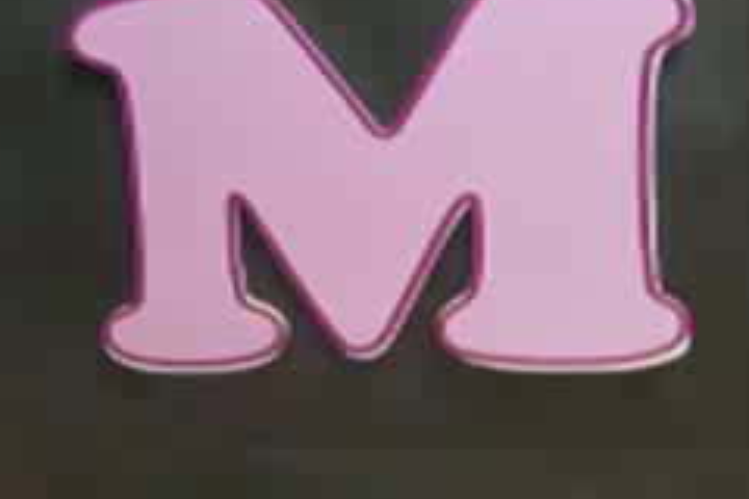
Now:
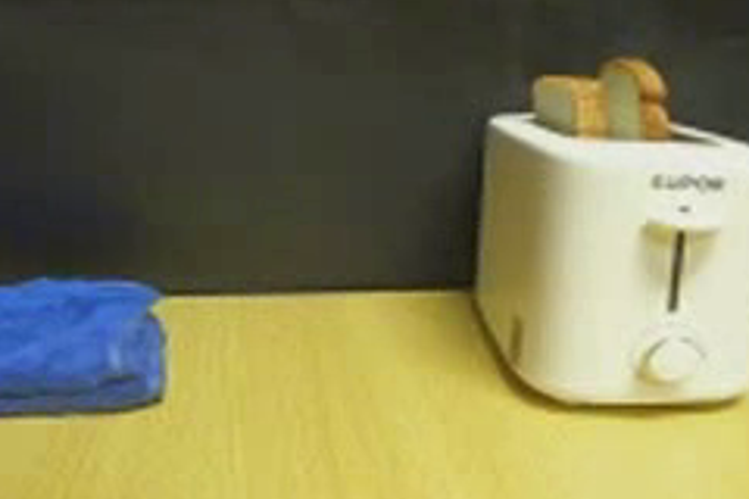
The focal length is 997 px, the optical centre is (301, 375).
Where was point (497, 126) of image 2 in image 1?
out of view
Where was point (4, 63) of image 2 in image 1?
[446, 479]
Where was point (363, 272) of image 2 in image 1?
out of view
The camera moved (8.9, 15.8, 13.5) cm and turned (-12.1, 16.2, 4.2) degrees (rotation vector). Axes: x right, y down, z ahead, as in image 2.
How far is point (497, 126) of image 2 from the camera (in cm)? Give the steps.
In image 1: out of view, so can't triangulate
Depth by eye ~ 63.9 cm
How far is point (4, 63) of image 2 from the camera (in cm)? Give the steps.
In image 1: (446, 479)
Lens distortion: too large to triangulate
Depth by eye ~ 59.1 cm
